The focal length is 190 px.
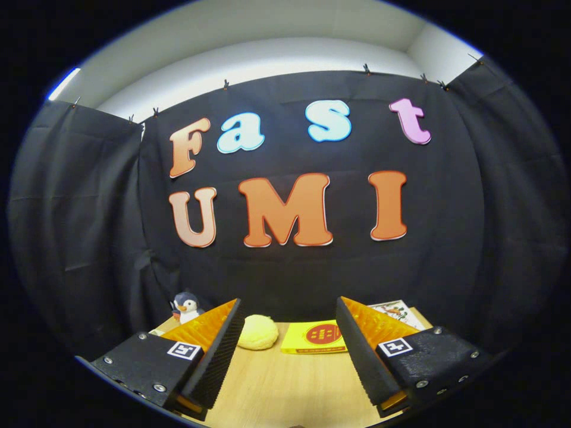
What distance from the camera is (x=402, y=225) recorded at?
27.00 inches

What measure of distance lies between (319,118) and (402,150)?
0.402 metres

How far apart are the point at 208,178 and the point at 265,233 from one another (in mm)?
426

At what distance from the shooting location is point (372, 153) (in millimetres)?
716

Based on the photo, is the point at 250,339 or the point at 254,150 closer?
the point at 250,339

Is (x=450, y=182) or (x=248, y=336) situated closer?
(x=248, y=336)

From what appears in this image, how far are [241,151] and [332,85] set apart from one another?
608 millimetres

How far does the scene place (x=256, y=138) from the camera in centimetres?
83.7

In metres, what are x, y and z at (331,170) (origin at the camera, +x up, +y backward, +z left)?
(0.202, -0.751, -0.184)

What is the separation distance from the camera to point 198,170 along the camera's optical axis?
36.20 inches

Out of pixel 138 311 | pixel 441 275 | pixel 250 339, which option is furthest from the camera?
pixel 138 311

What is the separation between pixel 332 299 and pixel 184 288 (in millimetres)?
867

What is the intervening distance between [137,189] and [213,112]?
751 mm

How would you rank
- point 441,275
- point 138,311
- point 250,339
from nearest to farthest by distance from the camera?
1. point 250,339
2. point 441,275
3. point 138,311

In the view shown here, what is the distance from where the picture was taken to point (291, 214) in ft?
2.564

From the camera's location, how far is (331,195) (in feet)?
2.462

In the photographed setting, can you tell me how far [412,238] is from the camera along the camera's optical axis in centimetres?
67.3

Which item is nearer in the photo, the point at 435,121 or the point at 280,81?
the point at 435,121

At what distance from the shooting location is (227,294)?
873 millimetres

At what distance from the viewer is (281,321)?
2.602 ft

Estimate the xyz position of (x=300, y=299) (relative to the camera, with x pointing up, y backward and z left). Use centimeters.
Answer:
(-42.6, -77.5, -6.2)

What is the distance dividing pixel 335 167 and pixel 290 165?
184 mm

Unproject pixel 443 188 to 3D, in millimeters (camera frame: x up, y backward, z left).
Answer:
(136, -641, -686)
